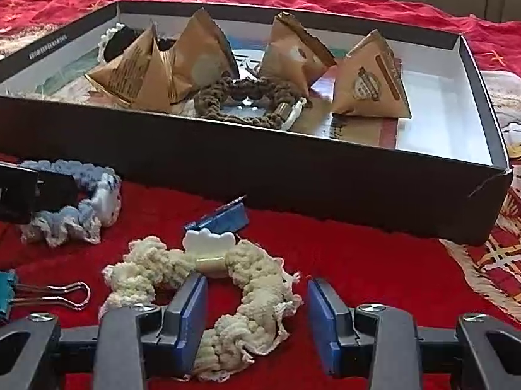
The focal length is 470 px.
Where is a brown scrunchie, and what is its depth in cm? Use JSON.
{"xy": [270, 93], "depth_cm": 28.5}
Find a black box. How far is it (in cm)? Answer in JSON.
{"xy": [445, 181], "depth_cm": 18.7}
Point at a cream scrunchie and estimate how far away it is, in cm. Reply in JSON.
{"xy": [242, 334], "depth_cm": 14.6}
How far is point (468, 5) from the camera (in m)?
1.227
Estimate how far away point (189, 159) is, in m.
0.219
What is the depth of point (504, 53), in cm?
43.0
